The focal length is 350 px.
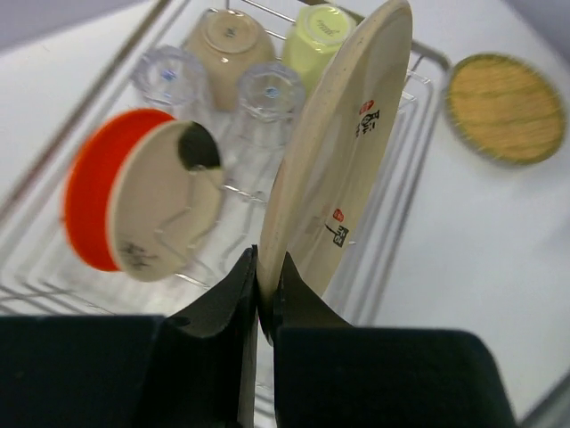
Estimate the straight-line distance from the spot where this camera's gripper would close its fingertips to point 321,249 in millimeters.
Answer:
60

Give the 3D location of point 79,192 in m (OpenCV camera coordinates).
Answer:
(-0.151, -0.018, 0.255)

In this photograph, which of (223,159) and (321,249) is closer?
(321,249)

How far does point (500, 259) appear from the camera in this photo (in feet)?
1.416

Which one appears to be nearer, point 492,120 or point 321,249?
point 321,249

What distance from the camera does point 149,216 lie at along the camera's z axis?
0.296m

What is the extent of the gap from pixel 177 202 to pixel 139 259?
2.56 inches

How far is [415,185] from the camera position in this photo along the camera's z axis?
44.7cm

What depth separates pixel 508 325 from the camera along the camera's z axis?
409 mm

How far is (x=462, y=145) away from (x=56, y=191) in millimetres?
512

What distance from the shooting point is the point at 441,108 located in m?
0.489

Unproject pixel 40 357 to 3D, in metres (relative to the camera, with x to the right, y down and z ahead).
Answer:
(-0.023, 0.013, 0.032)

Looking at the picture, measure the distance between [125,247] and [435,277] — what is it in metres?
0.342

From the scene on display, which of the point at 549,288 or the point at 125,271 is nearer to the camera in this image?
the point at 125,271

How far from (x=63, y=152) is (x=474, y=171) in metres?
0.517

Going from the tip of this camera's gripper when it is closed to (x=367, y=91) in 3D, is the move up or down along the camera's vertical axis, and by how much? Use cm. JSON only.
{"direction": "up", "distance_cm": 7.7}

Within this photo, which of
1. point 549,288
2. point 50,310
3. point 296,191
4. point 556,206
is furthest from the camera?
point 556,206

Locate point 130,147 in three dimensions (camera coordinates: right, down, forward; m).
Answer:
(-0.120, -0.054, 0.272)

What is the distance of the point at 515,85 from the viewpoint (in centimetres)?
50.3

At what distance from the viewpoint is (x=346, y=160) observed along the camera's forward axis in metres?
0.190

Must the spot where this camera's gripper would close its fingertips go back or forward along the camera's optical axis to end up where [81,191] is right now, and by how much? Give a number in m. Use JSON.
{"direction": "forward", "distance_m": 0.107}

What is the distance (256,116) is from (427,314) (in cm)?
29.2

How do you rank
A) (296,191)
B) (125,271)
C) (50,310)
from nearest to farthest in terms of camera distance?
(296,191) → (125,271) → (50,310)

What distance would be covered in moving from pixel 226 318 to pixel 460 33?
622 millimetres

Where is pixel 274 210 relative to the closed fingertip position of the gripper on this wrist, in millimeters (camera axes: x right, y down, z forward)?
(3, -19, -42)

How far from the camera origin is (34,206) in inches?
14.97

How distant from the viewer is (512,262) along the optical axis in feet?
1.419
